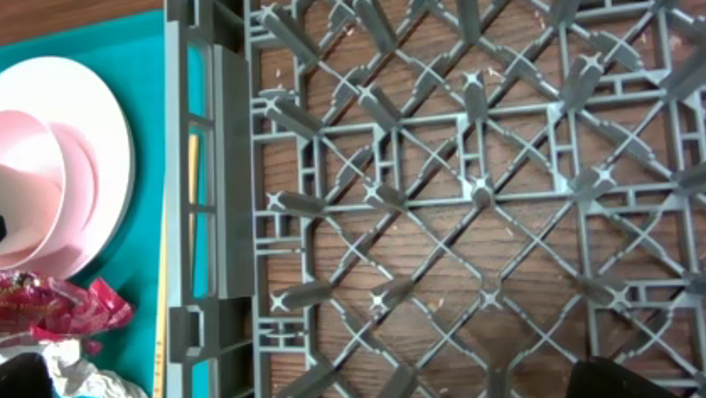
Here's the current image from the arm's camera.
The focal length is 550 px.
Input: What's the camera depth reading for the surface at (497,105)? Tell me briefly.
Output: About 34.1 centimetres from the camera.
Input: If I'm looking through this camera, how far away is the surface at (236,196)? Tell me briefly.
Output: Estimated at 34.6 centimetres.
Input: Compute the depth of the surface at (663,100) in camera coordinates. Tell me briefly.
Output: 31.4 centimetres, roughly.
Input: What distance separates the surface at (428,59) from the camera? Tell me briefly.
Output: The depth is 35.2 centimetres.
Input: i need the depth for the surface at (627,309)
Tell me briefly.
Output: Approximately 31.2 centimetres.
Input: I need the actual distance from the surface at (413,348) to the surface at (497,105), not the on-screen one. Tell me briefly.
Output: Roughly 15.8 centimetres.
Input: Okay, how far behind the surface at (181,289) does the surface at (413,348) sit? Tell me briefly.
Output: 6.0 centimetres farther.
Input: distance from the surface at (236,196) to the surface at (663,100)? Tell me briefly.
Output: Roughly 25.4 centimetres.
